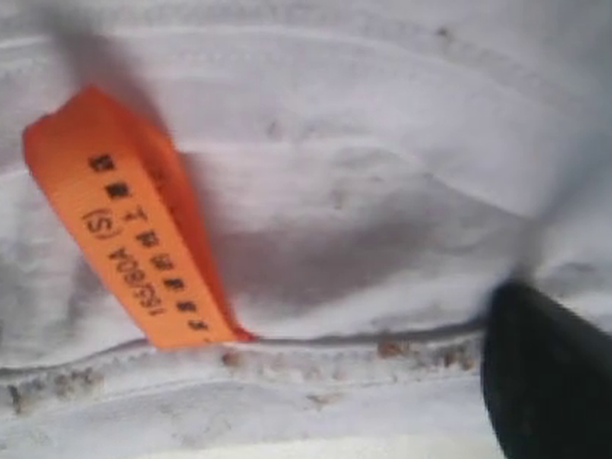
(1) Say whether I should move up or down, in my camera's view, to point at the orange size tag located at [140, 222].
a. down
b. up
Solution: b.
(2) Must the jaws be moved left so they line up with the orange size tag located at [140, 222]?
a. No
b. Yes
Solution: b.
